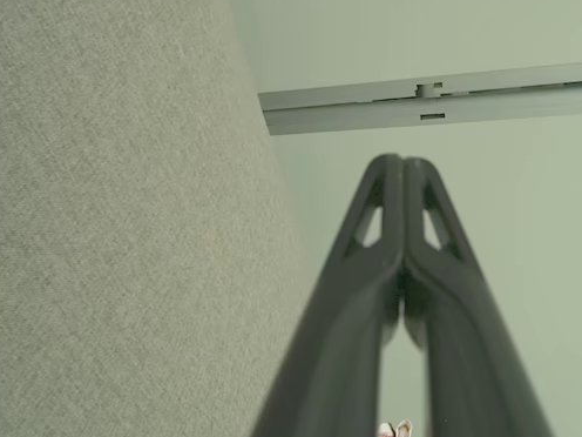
**Need depth of the spot at pixel column 511, row 83 from the camera. (Unit: centimeters)**
67.8

**Need depth of the spot at pixel column 225, row 430 from the camera. (Unit: centimeters)**
33.9

**Need depth of the spot at pixel column 139, row 368 from the camera. (Unit: centimeters)**
26.3

**Need depth of the spot at pixel column 146, row 167 from the camera. (Unit: centimeters)**
26.7

**Need depth of the spot at pixel column 350, row 18 from the camera. (Unit: centimeters)**
66.7

